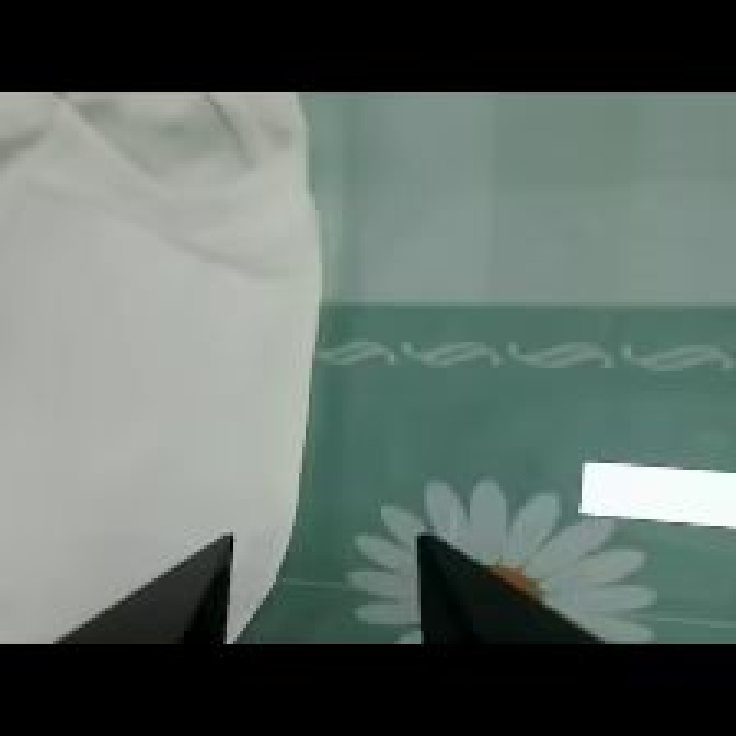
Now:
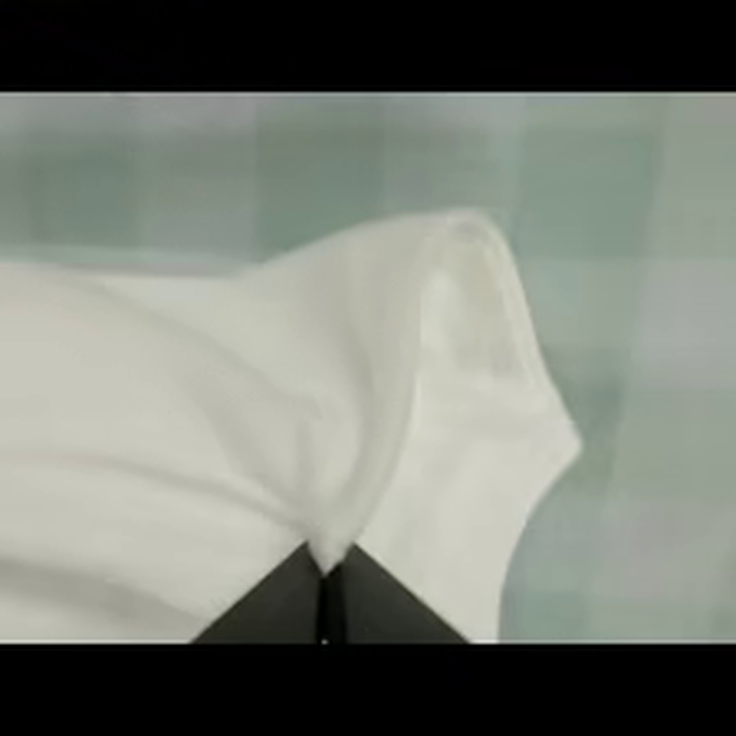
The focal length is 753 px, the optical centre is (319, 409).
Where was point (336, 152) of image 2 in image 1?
out of view
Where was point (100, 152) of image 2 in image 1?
out of view
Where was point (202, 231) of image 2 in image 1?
out of view
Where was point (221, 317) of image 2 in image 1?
out of view
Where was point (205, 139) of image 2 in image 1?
out of view
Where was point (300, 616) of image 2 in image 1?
on the gripper
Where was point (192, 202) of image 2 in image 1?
out of view
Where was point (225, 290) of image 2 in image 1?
out of view
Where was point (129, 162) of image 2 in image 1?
out of view
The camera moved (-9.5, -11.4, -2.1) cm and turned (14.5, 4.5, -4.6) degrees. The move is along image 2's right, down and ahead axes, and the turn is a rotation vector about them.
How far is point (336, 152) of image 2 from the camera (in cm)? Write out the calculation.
In image 1: out of view, so can't triangulate
Depth ~ 24.4 cm
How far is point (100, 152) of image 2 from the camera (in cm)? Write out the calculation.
In image 1: out of view, so can't triangulate
Depth ~ 25.7 cm
